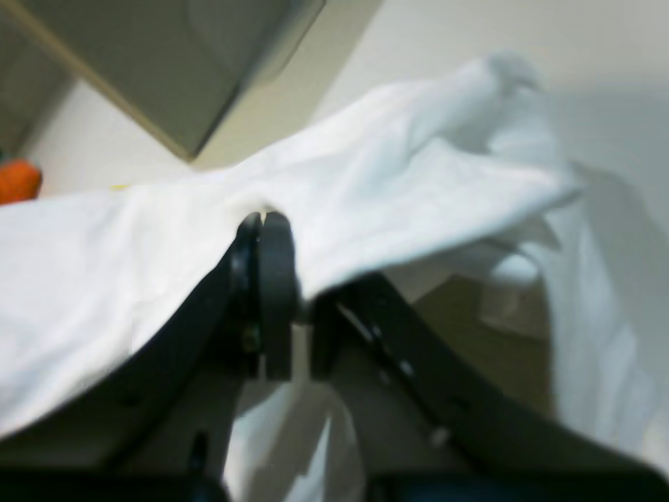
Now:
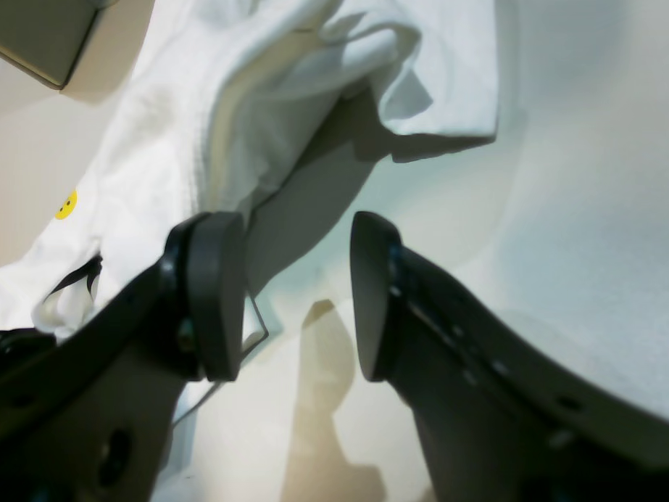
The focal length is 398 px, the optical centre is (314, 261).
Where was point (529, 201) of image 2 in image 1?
out of view
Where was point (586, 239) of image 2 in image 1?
out of view
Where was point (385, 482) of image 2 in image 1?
out of view
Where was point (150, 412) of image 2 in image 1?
on the gripper
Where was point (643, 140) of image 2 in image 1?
out of view
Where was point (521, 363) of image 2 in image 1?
on the gripper
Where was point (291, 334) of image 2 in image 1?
out of view
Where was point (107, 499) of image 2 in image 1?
on the gripper
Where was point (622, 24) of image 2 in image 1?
out of view
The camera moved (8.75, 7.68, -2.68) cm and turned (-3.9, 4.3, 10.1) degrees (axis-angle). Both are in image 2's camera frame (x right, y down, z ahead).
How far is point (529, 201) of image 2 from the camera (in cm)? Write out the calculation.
In image 1: out of view, so can't triangulate
Depth by eye ≈ 14.4 cm
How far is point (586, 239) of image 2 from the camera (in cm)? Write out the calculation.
In image 1: out of view, so can't triangulate
Depth by eye ≈ 13.2 cm
